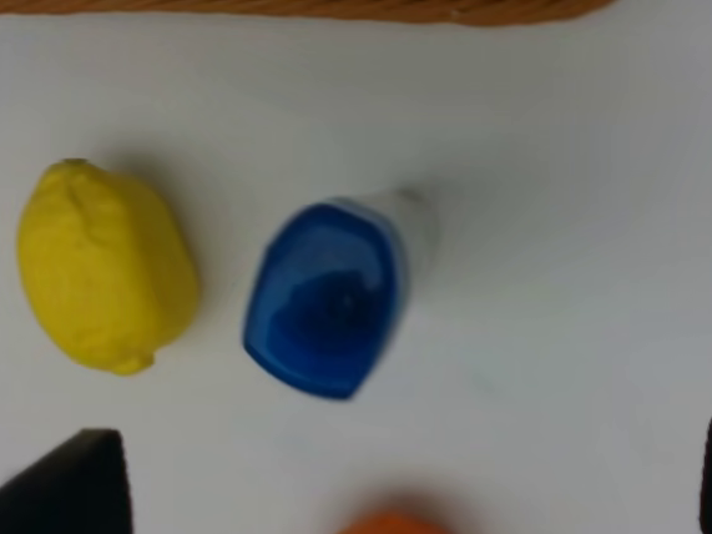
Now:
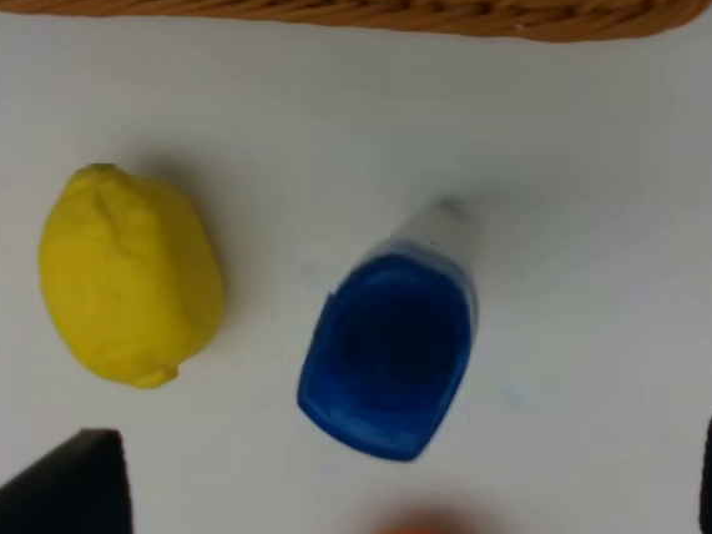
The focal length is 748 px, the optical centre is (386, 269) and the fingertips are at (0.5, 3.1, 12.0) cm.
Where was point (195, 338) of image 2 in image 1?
[168, 325]
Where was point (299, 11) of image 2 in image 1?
[249, 3]
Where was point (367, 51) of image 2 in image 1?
[319, 43]
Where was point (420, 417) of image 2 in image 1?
[355, 356]
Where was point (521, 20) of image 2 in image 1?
[456, 6]
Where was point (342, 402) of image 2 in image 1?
[284, 344]
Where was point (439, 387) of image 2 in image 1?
[372, 330]
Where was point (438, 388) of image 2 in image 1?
[371, 331]
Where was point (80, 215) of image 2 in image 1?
[53, 206]
